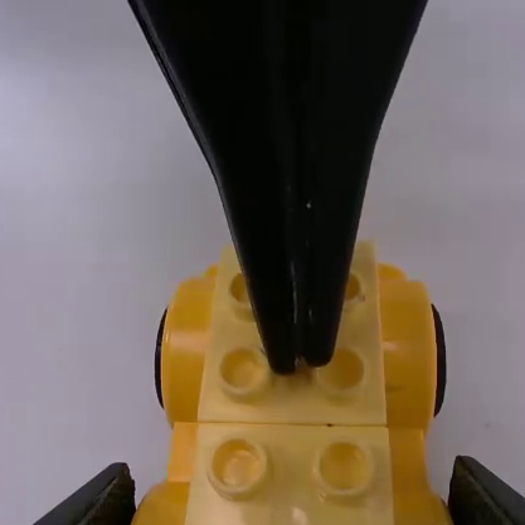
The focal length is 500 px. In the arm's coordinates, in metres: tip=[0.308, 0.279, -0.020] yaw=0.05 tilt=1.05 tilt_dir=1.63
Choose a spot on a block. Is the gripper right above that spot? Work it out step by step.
Block: at (290, 519)
Going straight down, the gripper lands at: (293, 488)
Error right in the picture ~ 0.000 m
Error up in the picture ~ -0.010 m
Picture right, in the arm's axes = (cos(yaw), sin(yaw)) = (cos(0.05), sin(0.05)) = (0.999, 0.050)
Picture up, in the arm's axes = (-sin(yaw), cos(yaw)) = (-0.050, 0.999)
Move = error right * picture right + error up * picture up = 0.000 * (0.999, 0.050) + (-0.010) * (-0.050, 0.999) = (0.001, -0.010) m
New position = tip + move = (0.308, 0.279) + (0.001, -0.010) = (0.309, 0.269) m
Length of the move = sqrt(0.001**2 + (-0.010)**2) = 0.010 m
Lined up (within 0.02 m)? 0.010 < 0.02, so yes
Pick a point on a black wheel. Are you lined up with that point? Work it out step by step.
Black wheel: at (437, 320)
Going straight down, the gripper lands at: (293, 488)
Error right in the picture ~ 0.031 m
Error up in the picture ~ 0.032 m
Picture right, in the arm's axes = (cos(yaw), sin(yaw)) = (cos(0.05), sin(0.05)) = (0.999, 0.050)
Picture up, in the arm's axes = (-sin(yaw), cos(yaw)) = (-0.050, 0.999)
Move = error right * picture right + error up * picture up = 0.031 * (0.999, 0.050) + 0.032 * (-0.050, 0.999) = (0.029, 0.034) m
New position = tip + move = (0.308, 0.279) + (0.029, 0.034) = (0.337, 0.313) m
Length of the move = sqrt(0.029**2 + 0.034**2) = 0.045 m
Lined up (within 0.02 m)? 0.045 >= 0.02, so no
